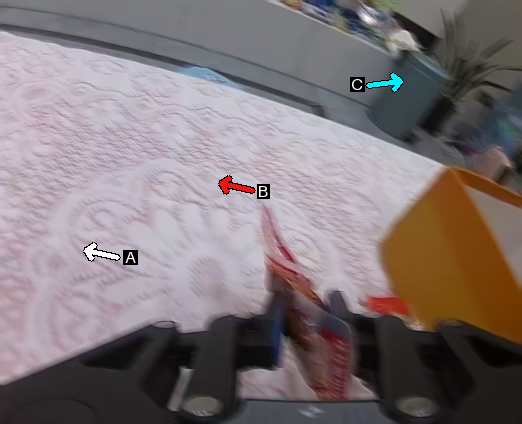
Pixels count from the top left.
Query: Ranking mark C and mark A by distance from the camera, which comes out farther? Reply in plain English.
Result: Of the two, mark C and mark A, the farther is mark C.
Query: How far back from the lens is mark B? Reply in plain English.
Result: Measured from the camera, mark B is 33 cm away.
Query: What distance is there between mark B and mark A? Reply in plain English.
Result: Going straight from mark B to mark A covers 14 cm.
